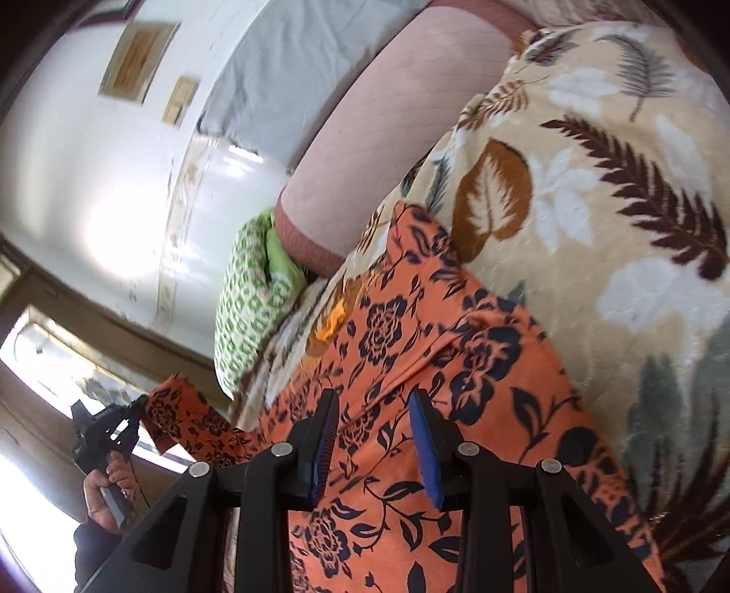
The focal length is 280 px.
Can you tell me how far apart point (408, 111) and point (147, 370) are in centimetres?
136.0

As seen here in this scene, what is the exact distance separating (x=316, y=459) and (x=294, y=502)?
16mm

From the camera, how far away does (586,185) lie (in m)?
0.11

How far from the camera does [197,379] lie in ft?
3.63

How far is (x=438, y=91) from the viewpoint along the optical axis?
0.34m

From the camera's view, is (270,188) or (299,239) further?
(270,188)

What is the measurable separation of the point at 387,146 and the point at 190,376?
48.36 inches

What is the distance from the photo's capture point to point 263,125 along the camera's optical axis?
51.4 centimetres

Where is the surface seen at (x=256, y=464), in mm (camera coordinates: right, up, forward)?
(-33, -41, 68)

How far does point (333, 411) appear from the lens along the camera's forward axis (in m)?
0.10

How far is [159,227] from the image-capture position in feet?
2.72

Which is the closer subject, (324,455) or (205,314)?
(324,455)

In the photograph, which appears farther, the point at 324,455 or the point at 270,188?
the point at 270,188

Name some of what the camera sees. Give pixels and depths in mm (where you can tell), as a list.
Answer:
- leaf-patterned blanket (593, 192): 105 mm
- white wall (91, 159)
- window (41, 356)

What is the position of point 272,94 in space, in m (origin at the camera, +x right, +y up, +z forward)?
(-0.222, 0.520, 0.460)

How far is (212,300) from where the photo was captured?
107.5 cm

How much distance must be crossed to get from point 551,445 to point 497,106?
1.113ft

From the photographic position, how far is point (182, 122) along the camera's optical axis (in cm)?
56.9
